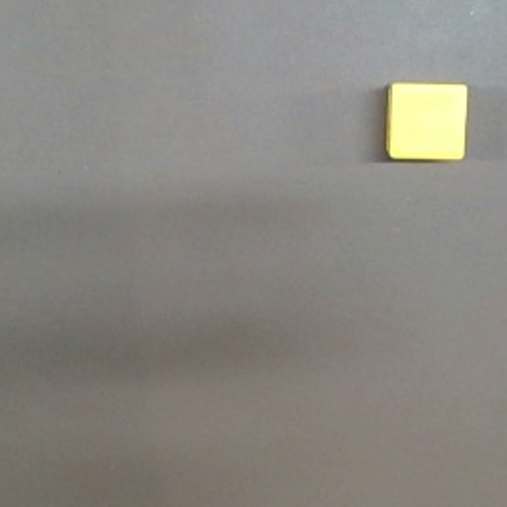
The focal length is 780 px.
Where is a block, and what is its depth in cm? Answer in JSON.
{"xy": [427, 113], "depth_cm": 54.1}
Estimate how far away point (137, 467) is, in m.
0.631
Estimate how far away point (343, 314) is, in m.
0.599
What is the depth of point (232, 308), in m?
0.600
